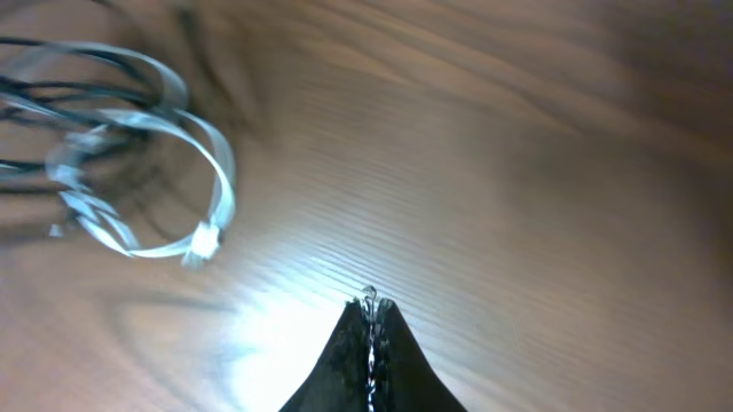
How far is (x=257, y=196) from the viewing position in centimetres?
25.0

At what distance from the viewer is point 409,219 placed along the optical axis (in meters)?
0.230

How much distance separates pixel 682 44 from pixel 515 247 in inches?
5.64

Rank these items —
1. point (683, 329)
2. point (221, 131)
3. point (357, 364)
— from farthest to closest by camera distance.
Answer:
point (221, 131) > point (683, 329) > point (357, 364)

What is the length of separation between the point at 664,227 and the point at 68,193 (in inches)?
15.70

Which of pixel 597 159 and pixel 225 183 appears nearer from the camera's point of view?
pixel 597 159

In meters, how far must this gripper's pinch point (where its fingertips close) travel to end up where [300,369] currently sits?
0.169

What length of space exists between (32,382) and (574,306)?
1.275ft

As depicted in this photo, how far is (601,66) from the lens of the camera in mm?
210

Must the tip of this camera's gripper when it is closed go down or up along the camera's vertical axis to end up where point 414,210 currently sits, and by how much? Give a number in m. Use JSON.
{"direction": "up", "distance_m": 0.031}

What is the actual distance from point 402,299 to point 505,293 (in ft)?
0.200

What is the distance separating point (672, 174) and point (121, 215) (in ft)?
1.163

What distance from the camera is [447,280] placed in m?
0.225

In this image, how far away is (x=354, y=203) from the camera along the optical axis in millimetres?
237

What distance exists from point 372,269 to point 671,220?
0.556 ft

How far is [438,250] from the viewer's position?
226mm

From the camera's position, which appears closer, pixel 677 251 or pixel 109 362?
pixel 677 251

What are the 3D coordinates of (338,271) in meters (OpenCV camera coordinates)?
(-0.016, 0.043, 0.238)

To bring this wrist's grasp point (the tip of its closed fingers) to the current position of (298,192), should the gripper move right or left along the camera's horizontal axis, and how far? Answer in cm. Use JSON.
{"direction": "left", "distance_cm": 4.2}

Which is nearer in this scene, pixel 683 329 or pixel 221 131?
pixel 683 329

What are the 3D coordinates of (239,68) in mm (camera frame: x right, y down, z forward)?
(-85, -94, 254)

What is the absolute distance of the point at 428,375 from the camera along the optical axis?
0.207 feet

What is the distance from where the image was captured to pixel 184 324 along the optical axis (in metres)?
0.258

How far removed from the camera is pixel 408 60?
0.232 meters

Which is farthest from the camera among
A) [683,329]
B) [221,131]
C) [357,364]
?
[221,131]

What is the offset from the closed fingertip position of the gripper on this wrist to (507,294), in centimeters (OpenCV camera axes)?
(8.5, 1.8, 12.3)

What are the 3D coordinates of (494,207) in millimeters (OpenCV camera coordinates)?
(78, 2, 220)
